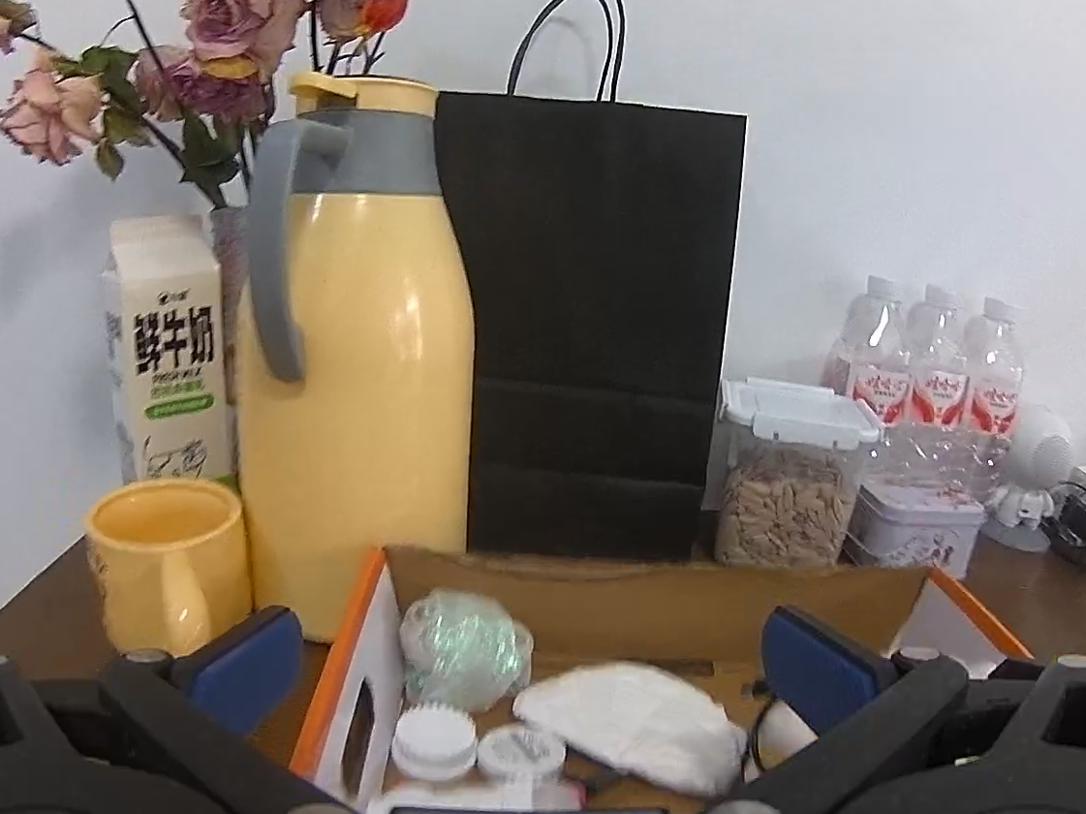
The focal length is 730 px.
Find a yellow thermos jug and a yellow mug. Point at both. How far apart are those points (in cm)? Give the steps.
Yellow thermos jug: at (356, 367), depth ≈ 35.4 cm
Yellow mug: at (168, 565), depth ≈ 32.5 cm
Offset in the image plane ≈ 13.6 cm
Depth offset = 35.4 - 32.5 = 2.9 cm
Total distance = √(offset in the image plane² + depth offset²) = √(13.6² + 2.9²) = 13.9 cm
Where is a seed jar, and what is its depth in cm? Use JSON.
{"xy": [785, 484], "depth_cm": 49.9}
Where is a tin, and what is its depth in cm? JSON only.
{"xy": [915, 538], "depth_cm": 50.5}
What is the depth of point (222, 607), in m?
0.366
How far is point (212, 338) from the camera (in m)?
0.459
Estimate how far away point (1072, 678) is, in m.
0.074
